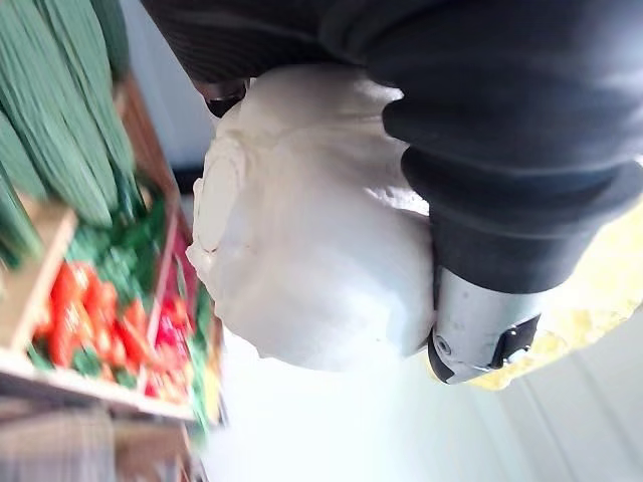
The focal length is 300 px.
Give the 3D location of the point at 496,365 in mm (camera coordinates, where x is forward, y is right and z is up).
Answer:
(86, 47, -32)

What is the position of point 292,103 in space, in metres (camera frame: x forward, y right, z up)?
(0.079, -0.010, 0.038)

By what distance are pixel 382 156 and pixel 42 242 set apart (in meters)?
0.496

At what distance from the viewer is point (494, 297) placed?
0.246 ft

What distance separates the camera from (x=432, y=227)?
76 millimetres

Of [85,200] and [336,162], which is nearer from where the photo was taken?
[336,162]

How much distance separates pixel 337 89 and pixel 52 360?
536 mm

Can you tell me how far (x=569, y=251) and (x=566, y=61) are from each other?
0.041 meters

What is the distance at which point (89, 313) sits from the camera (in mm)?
490

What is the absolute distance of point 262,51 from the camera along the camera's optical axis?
0.257ft

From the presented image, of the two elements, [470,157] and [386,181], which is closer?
[470,157]

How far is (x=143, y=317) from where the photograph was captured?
0.656m

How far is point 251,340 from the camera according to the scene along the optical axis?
8.5 cm

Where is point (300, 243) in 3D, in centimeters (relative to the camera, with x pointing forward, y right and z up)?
(7.5, -0.7, 0.2)

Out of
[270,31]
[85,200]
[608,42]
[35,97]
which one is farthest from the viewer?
[85,200]

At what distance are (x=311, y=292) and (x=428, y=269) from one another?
0.032 m

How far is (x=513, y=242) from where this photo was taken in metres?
0.065

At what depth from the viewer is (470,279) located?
0.075 meters

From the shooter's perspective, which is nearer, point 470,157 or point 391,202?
point 470,157

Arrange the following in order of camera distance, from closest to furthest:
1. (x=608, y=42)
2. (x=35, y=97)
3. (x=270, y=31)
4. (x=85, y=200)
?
(x=608, y=42)
(x=270, y=31)
(x=35, y=97)
(x=85, y=200)

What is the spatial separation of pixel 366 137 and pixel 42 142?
45.6cm

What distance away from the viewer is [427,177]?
0.064m

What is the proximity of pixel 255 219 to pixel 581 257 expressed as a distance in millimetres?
79
